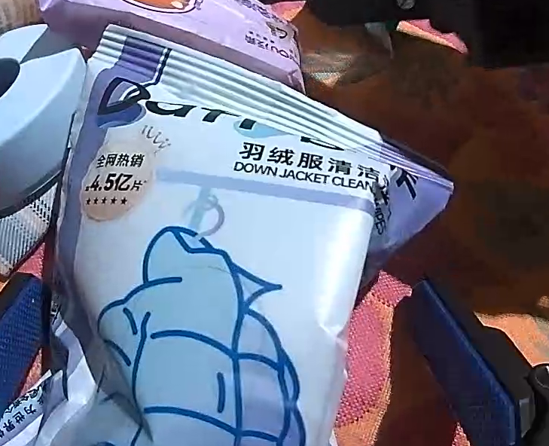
**Question:** What distance separates point x=529, y=126 from the camera (cm)? Just the number.
**Answer:** 15.9

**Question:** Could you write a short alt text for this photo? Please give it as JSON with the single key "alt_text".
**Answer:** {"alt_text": "A white and purple packet of down jacket cleaning wipes lying on a colorful cloth in bright light, with blue gripper fingers at the edges."}

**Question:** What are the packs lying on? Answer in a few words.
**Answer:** A colorful patterned cloth

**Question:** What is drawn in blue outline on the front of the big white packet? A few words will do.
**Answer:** A puffy jacket on a hanger

**Question:** Depth reading at the wipes pack located at x=207, y=324 (cm)? Just the number.
**Answer:** 7.3

**Question:** What's the distance from my viewpoint to point x=213, y=18 (cm)? Just the number.
**Answer:** 12.3

